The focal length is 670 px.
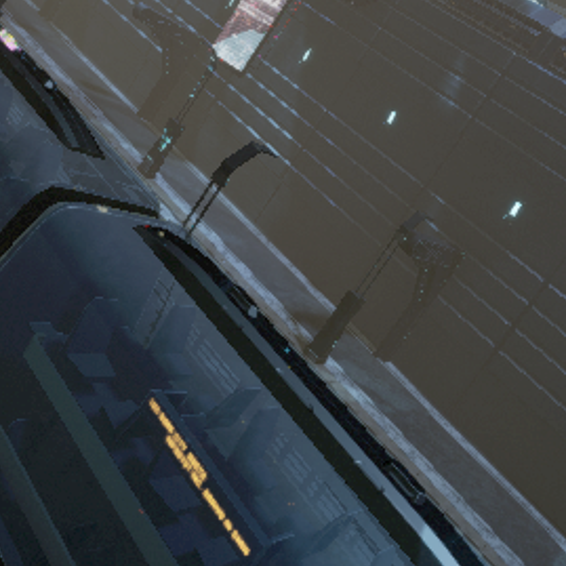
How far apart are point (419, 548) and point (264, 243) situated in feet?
75.4

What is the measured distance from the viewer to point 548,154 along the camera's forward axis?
2171cm

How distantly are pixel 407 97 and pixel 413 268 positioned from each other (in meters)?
6.85

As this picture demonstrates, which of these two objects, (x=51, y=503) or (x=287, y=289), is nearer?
(x=51, y=503)

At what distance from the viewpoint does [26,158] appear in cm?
1242

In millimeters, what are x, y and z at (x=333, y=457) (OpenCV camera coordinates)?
(546, 1632, 6700)

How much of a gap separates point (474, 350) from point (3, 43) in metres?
17.0

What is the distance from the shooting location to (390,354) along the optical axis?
80.8 ft

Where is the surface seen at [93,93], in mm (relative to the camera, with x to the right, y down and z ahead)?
(-8587, -9127, 33315)

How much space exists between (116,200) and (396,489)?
5651mm

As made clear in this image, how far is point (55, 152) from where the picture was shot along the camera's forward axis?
11.9 meters

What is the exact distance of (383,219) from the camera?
25.7 meters

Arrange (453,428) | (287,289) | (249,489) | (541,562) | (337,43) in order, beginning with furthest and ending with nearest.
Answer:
1. (337,43)
2. (287,289)
3. (453,428)
4. (541,562)
5. (249,489)

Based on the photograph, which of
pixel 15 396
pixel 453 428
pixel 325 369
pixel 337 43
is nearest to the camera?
pixel 15 396

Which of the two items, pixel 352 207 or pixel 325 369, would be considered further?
pixel 352 207

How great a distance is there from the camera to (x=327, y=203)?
27.5 m

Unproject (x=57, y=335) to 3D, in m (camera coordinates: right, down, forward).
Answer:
(-2.68, 0.58, 9.26)

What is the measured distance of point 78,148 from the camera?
32.9 feet

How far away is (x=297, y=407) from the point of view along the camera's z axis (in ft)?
23.1

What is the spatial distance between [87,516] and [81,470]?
0.58 metres

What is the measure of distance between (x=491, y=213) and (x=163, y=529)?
18533 millimetres

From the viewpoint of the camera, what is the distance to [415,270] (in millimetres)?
24631

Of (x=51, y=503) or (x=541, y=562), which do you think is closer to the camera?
(x=51, y=503)
